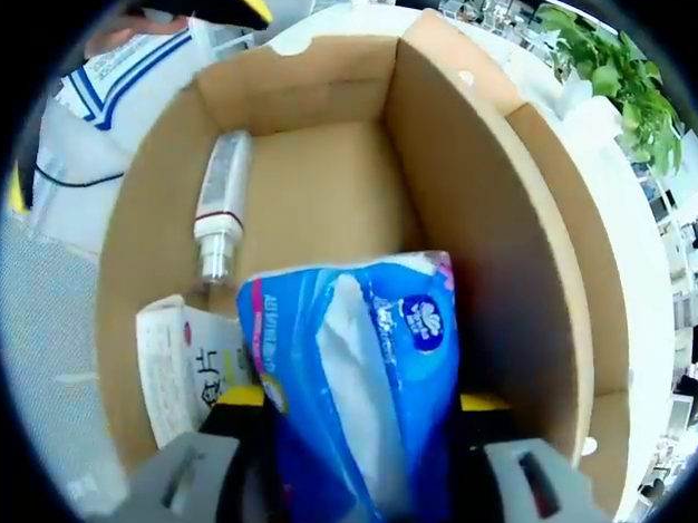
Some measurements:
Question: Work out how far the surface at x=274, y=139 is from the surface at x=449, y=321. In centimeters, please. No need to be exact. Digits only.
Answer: 19

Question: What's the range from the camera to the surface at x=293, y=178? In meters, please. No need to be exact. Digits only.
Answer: 0.16

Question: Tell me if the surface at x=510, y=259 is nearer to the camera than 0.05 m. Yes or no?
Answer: no

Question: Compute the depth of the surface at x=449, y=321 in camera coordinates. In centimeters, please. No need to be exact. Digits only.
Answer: 8

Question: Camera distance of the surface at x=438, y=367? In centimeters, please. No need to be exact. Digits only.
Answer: 7

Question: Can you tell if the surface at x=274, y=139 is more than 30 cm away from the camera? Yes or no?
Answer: no

